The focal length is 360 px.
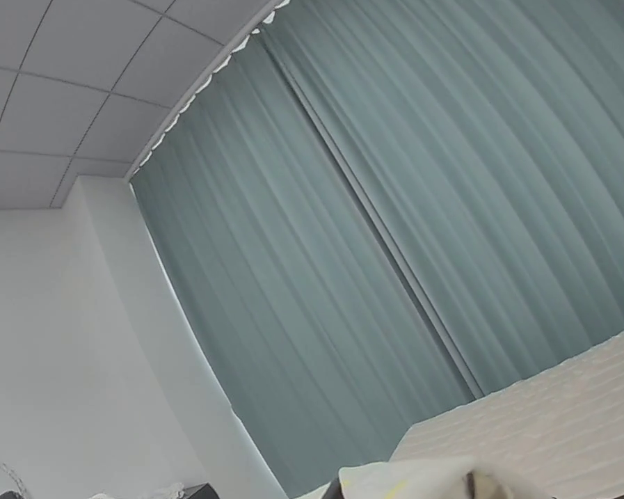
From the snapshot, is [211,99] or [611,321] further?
[211,99]

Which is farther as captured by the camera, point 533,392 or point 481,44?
point 481,44

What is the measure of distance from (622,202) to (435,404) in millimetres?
1357

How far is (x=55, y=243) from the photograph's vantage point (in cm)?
253.6

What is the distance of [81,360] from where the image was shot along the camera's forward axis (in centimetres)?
220.7

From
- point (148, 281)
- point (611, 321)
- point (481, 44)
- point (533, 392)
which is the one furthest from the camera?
point (148, 281)

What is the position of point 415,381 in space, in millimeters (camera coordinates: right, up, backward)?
(540, -690, -1763)

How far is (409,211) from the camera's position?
1752mm

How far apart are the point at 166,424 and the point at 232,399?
492mm

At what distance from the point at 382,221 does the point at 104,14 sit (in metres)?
1.859

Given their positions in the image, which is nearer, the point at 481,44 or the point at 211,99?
the point at 481,44

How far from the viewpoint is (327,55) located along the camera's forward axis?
1.954 m

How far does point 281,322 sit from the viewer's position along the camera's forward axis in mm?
2179

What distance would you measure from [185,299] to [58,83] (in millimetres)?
1647

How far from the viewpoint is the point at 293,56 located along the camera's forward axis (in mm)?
2066

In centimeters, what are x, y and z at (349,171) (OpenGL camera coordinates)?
(19.5, 41.4, -190.0)

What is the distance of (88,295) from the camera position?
2.499 m

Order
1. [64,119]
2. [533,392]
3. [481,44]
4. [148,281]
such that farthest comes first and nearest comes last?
[148,281], [64,119], [481,44], [533,392]

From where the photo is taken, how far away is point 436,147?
167.0 cm

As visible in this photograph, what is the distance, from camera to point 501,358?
5.042ft

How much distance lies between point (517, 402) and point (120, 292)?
2.391 meters

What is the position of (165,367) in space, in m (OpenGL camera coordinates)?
(-0.987, -0.754, -2.251)

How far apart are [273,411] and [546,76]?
8.095 feet
